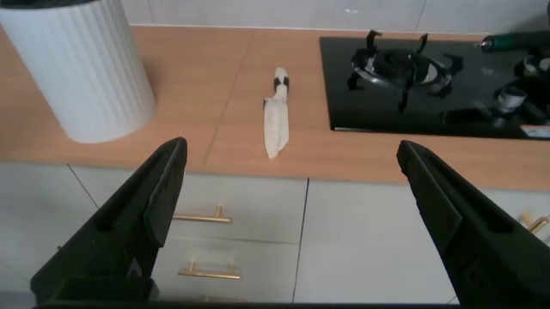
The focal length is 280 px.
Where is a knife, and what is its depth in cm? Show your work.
Position in the image: (275, 120)
Endpoints: (264, 113), (288, 113)
Size in pixels = 288 - 264 = 24 px
True size ≈ 4.2 cm
Distance from the camera = focal length × true size / size in pixels = 280 × 4.2 / 24 = 49.0 cm
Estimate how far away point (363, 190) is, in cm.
42.5
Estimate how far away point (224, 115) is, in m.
0.500
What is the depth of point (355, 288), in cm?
75.1
